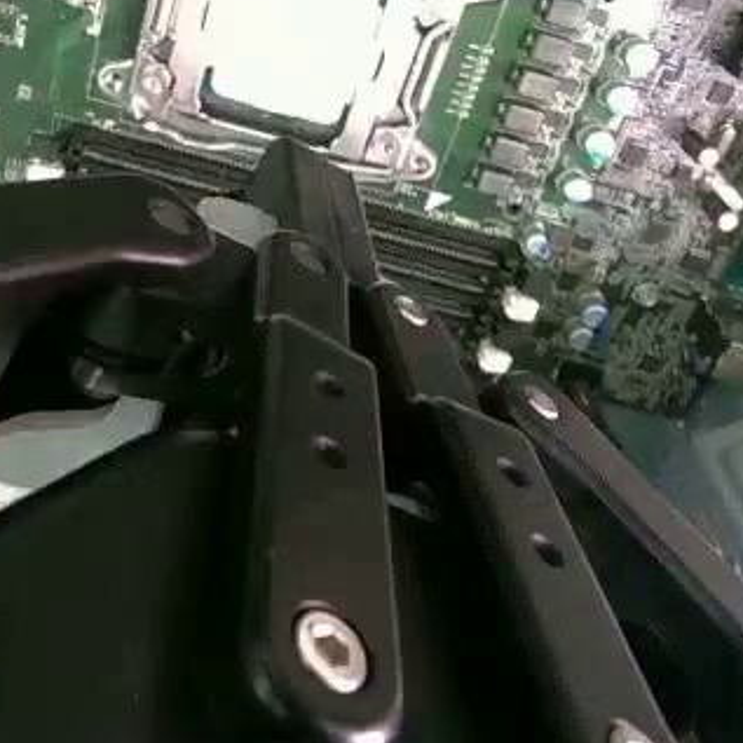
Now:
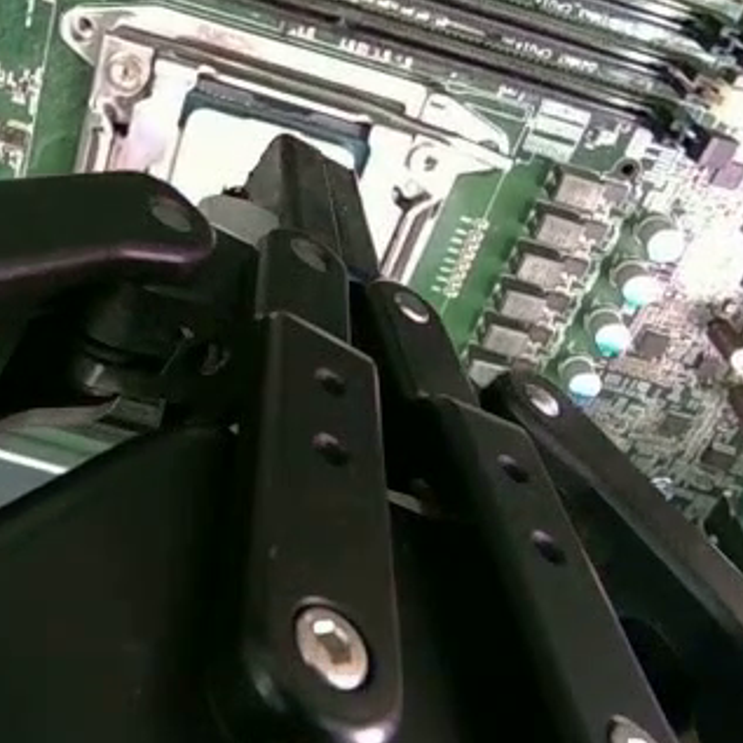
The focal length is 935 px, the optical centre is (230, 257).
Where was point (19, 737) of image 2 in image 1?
on the gripper
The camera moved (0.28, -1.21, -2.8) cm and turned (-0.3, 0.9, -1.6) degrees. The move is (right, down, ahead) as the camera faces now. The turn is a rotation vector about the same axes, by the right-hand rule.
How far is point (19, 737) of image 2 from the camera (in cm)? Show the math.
Match in image 1: it moves with the camera, so can't triangulate
Depth by eye ≈ 5.6 cm
